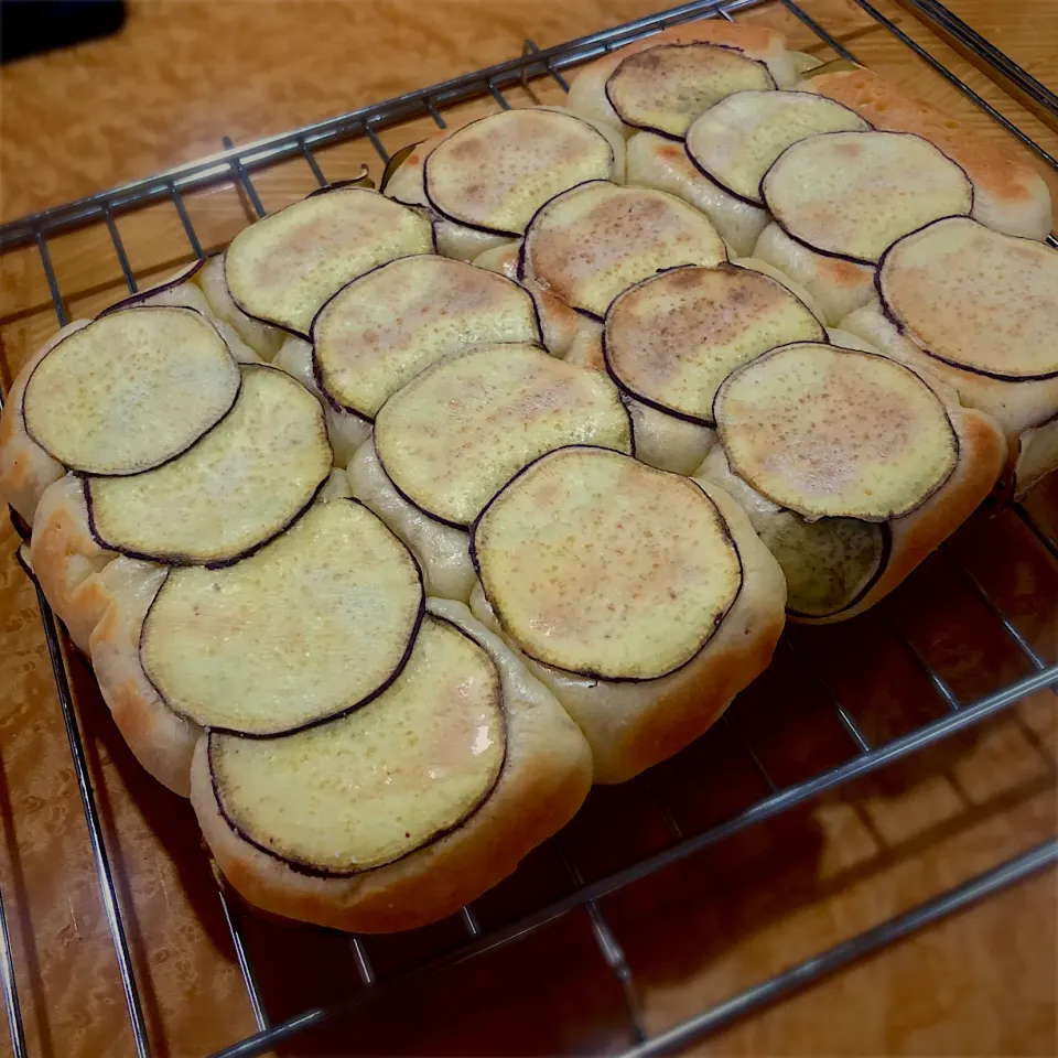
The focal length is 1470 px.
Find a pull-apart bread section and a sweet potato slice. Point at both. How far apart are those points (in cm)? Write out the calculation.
Pull-apart bread section: at (399, 788), depth ≈ 24.1 cm
Sweet potato slice: at (373, 765), depth ≈ 24.3 cm
Difference in the image plane ≈ 0.6 cm
Depth difference = 24.3 − 24.1 = 0.2 cm
Straight-line distance = √(difference in the image plane² + depth difference²) = √(0.6² + 0.2²) = 0.6 cm
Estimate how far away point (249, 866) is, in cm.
24.1
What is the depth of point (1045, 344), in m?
0.286
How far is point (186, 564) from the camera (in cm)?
26.7
